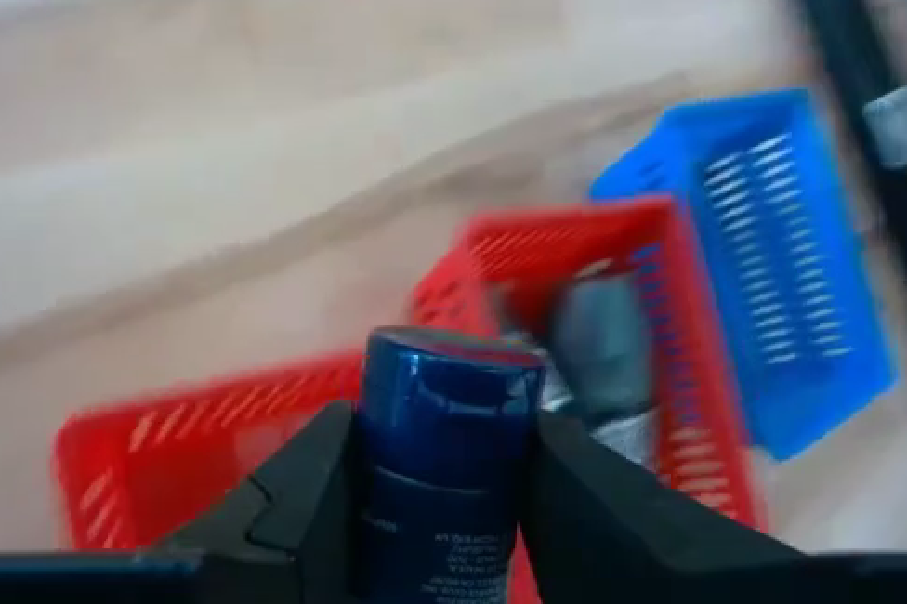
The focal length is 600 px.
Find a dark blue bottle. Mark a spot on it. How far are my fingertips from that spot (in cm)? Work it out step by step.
Where the fingertips would meet: pixel (434, 428), depth ≈ 11.0 cm
Dark blue bottle: pixel (450, 383), depth ≈ 8.2 cm
Ahead = object depth - fingertip depth = 8.2 - 11.0 = -2.8 cm
Right of the fingertips ≈ 0.0 cm
Down from the fingertips ≈ -1.1 cm
Distance = √(ahead² + right² + down²) = √((-2.8)² + 0.0² + (-1.1)²) = 3.0 cm
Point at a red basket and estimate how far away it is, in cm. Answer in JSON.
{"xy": [519, 251], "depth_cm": 23.1}
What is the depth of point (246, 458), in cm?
21.9
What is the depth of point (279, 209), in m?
0.247
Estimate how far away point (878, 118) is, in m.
0.414
